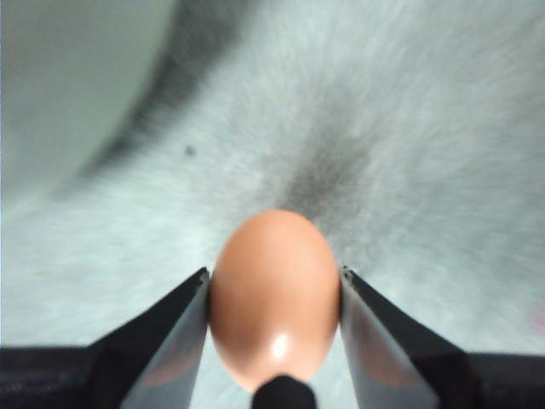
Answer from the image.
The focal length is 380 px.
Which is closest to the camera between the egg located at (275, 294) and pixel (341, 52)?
the egg located at (275, 294)

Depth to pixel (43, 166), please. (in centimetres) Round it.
13 centimetres

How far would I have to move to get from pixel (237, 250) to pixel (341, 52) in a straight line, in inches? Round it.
3 inches

